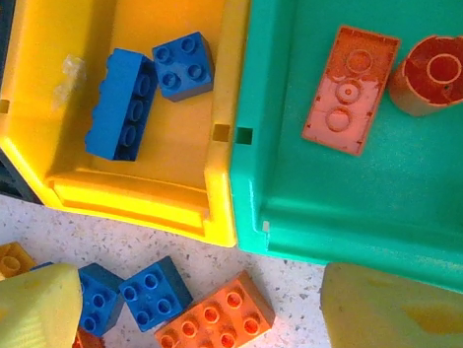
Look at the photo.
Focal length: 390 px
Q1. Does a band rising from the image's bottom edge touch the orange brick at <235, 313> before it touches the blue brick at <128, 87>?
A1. yes

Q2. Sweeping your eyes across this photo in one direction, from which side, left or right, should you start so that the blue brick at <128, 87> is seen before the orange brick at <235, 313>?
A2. left

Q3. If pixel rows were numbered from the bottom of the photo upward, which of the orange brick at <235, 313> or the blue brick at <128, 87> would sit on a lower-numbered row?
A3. the orange brick

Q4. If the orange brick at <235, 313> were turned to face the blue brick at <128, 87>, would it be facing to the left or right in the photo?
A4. left

